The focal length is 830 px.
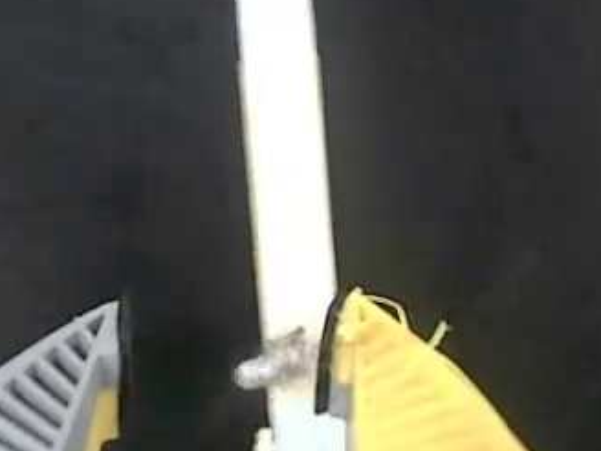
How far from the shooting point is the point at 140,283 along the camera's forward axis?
0.187 meters

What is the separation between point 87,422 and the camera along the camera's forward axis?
10.7 centimetres

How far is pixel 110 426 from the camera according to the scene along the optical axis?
11.7 cm

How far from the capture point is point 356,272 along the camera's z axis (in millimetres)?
207

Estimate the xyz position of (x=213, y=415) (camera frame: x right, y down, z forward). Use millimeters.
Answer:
(-20, 43, 190)

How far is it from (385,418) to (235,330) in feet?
0.306

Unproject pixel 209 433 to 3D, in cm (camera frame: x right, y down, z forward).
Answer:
(-2.1, 4.6, 18.9)

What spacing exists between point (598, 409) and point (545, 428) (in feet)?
0.054

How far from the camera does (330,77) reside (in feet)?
0.695

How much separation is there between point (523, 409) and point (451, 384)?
11.9cm

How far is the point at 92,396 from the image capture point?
10.9 cm

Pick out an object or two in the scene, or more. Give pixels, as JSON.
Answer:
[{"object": "white pen", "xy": [284, 164]}]

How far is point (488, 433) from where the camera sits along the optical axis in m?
0.101

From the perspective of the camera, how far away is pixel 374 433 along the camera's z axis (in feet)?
0.333
